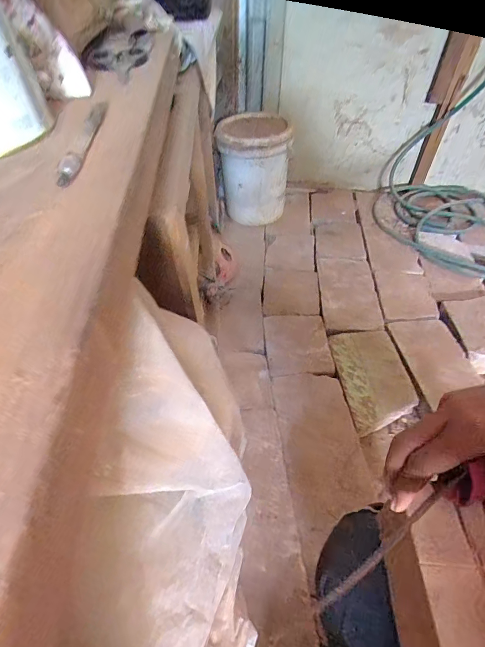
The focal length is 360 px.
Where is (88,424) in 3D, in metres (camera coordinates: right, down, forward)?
(-0.095, 0.062, 0.225)

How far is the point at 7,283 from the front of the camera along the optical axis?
0.585 feet

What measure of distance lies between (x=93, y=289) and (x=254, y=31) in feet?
5.393

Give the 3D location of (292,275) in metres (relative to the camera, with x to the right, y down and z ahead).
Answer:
(0.187, -0.183, 1.377)

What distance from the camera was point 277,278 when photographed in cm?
135.9

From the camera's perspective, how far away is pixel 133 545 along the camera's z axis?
9.45 inches

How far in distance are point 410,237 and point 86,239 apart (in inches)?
59.07

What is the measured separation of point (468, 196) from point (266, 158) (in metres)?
0.875

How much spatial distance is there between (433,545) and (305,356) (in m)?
0.872

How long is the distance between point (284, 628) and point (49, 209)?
2.744 ft

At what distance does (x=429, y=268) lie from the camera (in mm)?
1314

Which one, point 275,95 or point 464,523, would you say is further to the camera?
point 275,95

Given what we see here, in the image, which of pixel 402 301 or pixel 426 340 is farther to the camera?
pixel 402 301

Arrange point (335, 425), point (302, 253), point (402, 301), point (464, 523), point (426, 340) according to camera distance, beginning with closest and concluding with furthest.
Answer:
point (464, 523) → point (335, 425) → point (426, 340) → point (402, 301) → point (302, 253)

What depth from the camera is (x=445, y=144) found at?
137.5 cm

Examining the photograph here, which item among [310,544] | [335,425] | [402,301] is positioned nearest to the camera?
[310,544]

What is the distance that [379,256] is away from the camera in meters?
1.384

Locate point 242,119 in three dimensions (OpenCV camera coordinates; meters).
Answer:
(0.001, -0.844, 1.512)

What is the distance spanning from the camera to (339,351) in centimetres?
112.6

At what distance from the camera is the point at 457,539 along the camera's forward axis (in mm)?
265

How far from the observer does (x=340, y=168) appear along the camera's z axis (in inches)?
69.12

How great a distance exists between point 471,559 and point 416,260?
1267 millimetres

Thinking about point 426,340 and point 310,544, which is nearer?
point 310,544
